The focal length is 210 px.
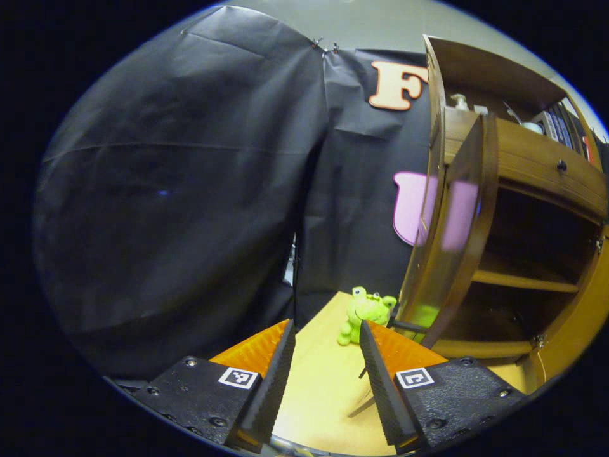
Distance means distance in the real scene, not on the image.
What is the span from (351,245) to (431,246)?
17.06 inches

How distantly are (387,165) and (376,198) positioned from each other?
145mm

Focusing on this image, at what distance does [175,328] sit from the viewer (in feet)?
1.118

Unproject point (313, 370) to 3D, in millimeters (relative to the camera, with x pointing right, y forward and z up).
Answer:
(10, 402, -412)

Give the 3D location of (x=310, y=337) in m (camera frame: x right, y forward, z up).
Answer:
(0.009, 0.541, -0.378)

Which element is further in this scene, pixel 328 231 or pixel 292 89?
pixel 328 231

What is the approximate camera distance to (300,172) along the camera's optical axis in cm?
52.9

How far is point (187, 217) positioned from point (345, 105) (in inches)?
26.72

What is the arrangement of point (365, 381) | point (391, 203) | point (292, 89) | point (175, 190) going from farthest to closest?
point (391, 203), point (292, 89), point (365, 381), point (175, 190)

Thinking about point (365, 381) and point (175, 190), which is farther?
point (365, 381)

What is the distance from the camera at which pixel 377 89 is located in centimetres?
59.5

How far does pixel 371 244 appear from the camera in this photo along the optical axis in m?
0.712

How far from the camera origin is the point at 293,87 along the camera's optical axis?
473mm

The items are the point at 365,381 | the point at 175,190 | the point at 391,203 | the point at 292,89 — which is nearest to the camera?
the point at 175,190

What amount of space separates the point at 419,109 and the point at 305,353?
100.0 cm

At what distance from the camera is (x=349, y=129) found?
0.629 metres

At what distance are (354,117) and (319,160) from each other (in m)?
0.248

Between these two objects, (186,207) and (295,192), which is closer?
(186,207)

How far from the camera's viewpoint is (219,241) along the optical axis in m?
0.410

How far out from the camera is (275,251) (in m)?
0.575

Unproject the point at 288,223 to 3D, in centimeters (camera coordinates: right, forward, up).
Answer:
(-4.6, 57.5, 1.7)

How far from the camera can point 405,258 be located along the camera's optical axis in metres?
0.659

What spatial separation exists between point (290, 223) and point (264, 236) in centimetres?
11.6
